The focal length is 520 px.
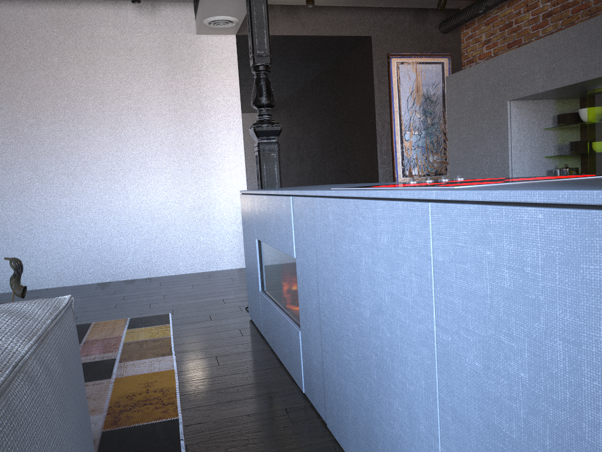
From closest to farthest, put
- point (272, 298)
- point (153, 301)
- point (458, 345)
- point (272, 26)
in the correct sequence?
1. point (458, 345)
2. point (272, 298)
3. point (153, 301)
4. point (272, 26)

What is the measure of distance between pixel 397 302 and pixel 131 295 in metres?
3.69

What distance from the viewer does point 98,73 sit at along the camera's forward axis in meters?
5.05

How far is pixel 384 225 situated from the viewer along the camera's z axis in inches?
47.3

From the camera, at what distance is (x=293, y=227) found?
2068mm

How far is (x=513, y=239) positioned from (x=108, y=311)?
366 centimetres

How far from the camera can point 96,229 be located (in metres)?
5.15

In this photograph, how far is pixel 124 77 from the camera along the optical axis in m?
5.12

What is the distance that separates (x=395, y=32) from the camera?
5.82 metres

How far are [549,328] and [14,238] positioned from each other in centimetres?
525

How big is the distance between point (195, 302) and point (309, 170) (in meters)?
4.91

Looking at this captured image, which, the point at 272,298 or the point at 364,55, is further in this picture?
the point at 364,55

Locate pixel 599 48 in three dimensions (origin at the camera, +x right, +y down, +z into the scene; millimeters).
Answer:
(1918, -1159, 3346)

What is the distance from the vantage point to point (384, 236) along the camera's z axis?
1.21m

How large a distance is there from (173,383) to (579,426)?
1967 millimetres

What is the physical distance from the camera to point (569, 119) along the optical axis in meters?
4.20

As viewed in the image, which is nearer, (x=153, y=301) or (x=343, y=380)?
(x=343, y=380)

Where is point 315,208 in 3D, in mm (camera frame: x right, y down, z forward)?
(50, -69, 1728)

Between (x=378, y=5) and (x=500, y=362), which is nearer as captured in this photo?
(x=500, y=362)

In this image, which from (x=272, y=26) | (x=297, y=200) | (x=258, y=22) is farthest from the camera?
(x=272, y=26)

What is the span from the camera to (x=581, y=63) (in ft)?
11.5

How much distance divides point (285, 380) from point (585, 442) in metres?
1.76

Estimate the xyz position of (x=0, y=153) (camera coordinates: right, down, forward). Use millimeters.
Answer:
(-2814, -707, 4888)
